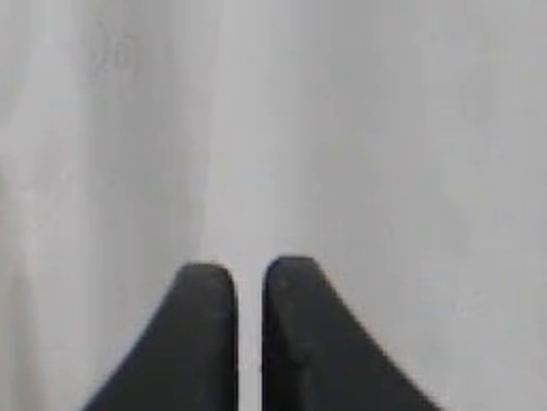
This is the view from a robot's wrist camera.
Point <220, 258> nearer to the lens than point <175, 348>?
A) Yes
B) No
B) No
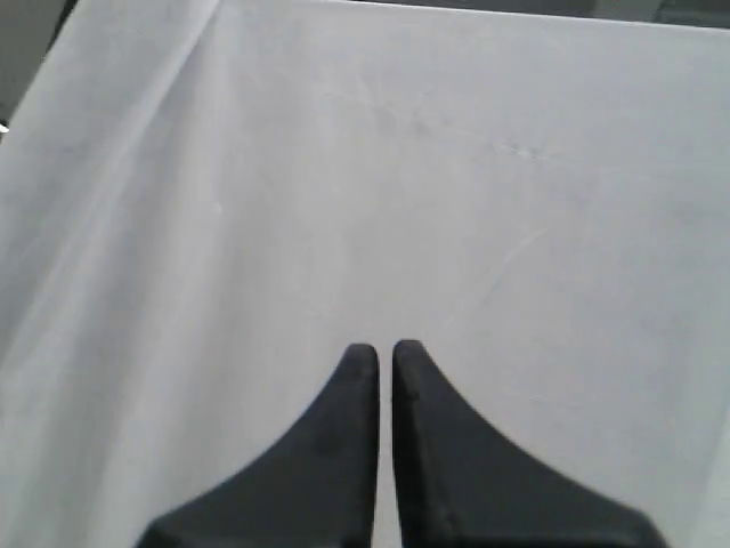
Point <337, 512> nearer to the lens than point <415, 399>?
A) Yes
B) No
A) Yes
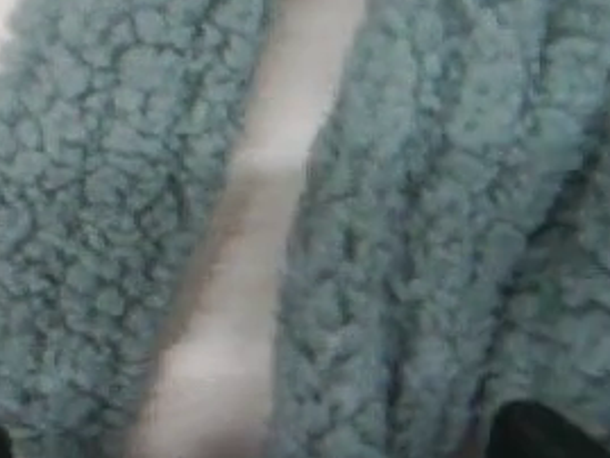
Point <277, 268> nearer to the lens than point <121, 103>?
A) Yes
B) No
B) No
